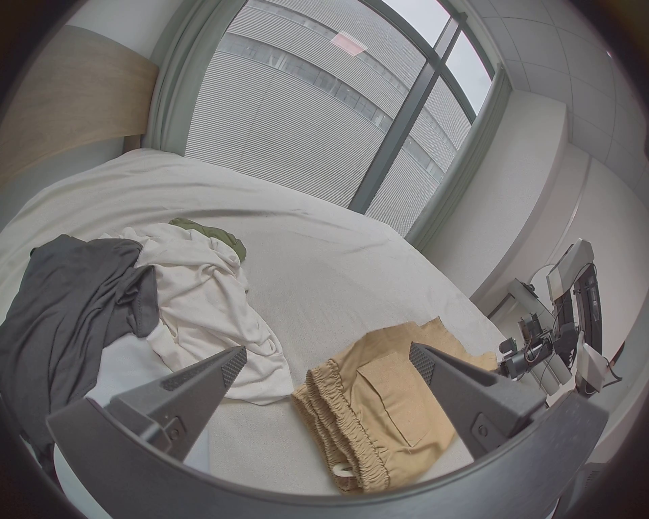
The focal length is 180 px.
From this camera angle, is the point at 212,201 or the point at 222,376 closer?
the point at 222,376

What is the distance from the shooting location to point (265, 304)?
0.270 metres

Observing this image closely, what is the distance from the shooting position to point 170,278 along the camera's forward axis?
161mm

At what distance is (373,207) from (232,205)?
49.96 inches

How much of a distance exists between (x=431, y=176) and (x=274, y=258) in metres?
1.794

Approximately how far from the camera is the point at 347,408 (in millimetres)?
146

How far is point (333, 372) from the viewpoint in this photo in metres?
0.171

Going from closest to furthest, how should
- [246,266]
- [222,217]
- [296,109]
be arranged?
[246,266], [222,217], [296,109]

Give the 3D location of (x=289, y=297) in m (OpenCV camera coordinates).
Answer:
(-0.061, 0.068, 0.309)

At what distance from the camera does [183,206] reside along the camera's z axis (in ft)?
1.174

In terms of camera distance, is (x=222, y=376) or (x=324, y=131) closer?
(x=222, y=376)

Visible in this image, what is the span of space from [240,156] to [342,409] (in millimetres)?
1255

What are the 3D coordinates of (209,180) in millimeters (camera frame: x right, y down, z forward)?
(-444, -309, 569)

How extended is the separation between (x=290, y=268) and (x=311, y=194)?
1.057m

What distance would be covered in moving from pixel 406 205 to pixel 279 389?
1775 millimetres

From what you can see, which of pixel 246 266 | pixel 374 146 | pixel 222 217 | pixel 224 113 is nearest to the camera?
pixel 246 266

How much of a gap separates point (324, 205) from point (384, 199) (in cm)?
72.6

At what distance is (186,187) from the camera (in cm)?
44.2

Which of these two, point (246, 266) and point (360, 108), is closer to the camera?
point (246, 266)

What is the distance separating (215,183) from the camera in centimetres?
56.8

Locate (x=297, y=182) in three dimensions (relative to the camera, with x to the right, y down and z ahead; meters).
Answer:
(-0.188, -0.555, 1.193)

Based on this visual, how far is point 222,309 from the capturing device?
184 mm

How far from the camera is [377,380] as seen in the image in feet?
0.661
